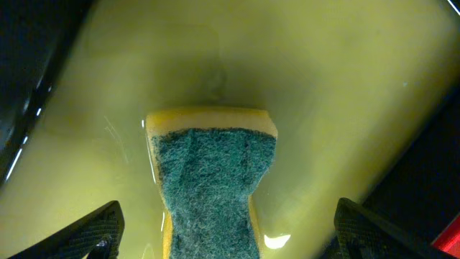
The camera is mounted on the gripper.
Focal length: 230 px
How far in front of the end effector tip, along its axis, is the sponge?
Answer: 0.9 centimetres.
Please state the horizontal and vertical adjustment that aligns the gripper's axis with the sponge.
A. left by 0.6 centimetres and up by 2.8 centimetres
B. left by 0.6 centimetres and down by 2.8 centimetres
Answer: A.
